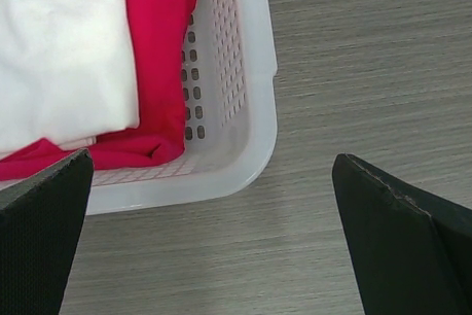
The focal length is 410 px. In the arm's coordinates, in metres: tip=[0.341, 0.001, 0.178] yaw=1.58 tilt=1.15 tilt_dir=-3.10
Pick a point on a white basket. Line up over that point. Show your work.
White basket: at (229, 67)
Where the gripper would land: (224, 177)
Offset right in the image ≈ 0.002 m
Offset up in the image ≈ 0.074 m
Image right, in the arm's axes = (cos(yaw), sin(yaw)) = (cos(1.58), sin(1.58)) = (-0.009, 1.000)
Image up, in the arm's axes = (-sin(yaw), cos(yaw)) = (-1.000, -0.009)
Move = offset right × image right + offset up × image up = 0.002 × (-0.009, 1.000) + 0.074 × (-1.000, -0.009) = (-0.074, 0.001) m
Goal = tip + move = (0.341, 0.001) + (-0.074, 0.001) = (0.267, 0.002) m
Length of the move = √((-0.074)² + 0.001²) = 0.074 m
Lined up already (within 0.02 m)? 0.074 ≥ 0.02, so no
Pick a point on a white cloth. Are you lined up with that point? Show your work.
White cloth: at (14, 47)
Where the gripper would land: (224, 177)
Offset right in the image ≈ -0.143 m
Offset up in the image ≈ 0.091 m
Image right, in the arm's axes = (cos(yaw), sin(yaw)) = (cos(1.58), sin(1.58)) = (-0.009, 1.000)
Image up, in the arm's axes = (-sin(yaw), cos(yaw)) = (-1.000, -0.009)
Move = offset right × image right + offset up × image up = -0.143 × (-0.009, 1.000) + 0.091 × (-1.000, -0.009) = (-0.090, -0.144) m
Goal = tip + move = (0.341, 0.001) + (-0.090, -0.144) = (0.251, -0.143) m
Length of the move = √((-0.090)² + (-0.144)²) = 0.170 m
Lined up (within 0.02 m)? 0.170 ≥ 0.02, so no
